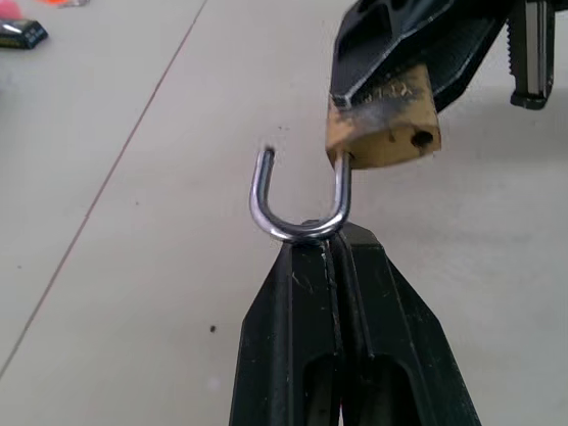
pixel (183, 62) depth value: 335 millimetres
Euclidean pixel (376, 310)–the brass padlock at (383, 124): 43 millimetres
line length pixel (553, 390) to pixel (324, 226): 151 millimetres
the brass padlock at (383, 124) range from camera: 87 millimetres
